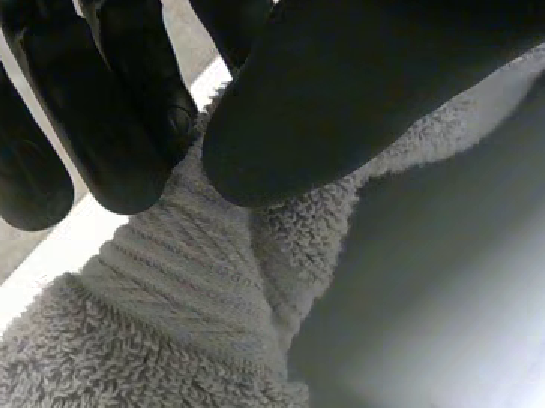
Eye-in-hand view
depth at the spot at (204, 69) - 72.5 cm.
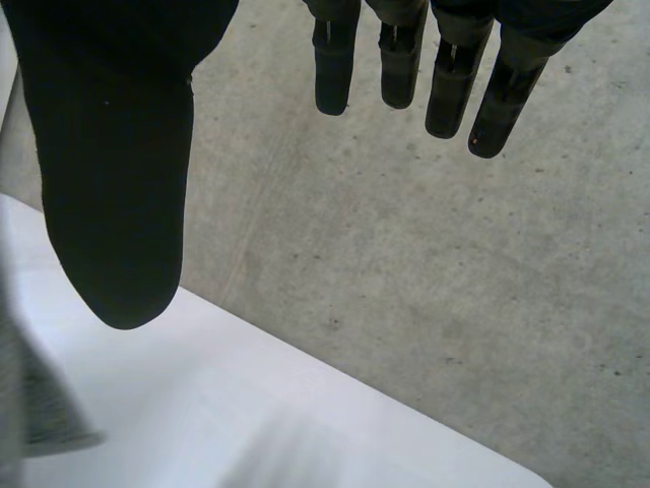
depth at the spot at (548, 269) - 62.6 cm.
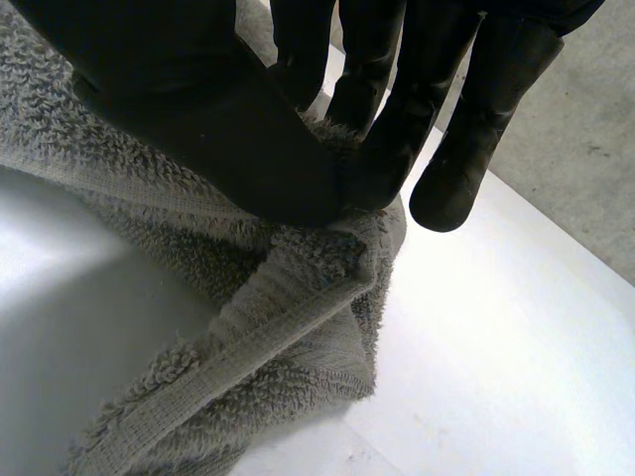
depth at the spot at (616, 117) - 50.8 cm.
